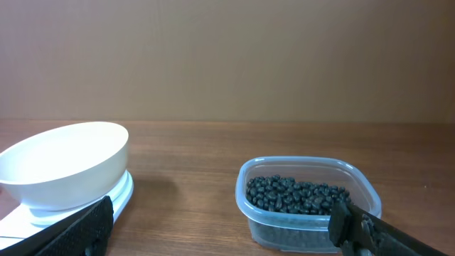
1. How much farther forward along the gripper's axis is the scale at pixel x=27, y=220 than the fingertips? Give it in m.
0.157 m
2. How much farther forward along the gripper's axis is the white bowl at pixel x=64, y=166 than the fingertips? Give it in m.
0.239 m
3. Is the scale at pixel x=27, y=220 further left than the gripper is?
yes
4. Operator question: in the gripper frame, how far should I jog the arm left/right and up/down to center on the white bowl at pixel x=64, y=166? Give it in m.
left 0.264 m / down 0.142 m
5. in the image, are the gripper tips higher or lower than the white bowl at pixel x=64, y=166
lower
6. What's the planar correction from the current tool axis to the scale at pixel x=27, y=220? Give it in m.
left 0.271 m / down 0.174 m
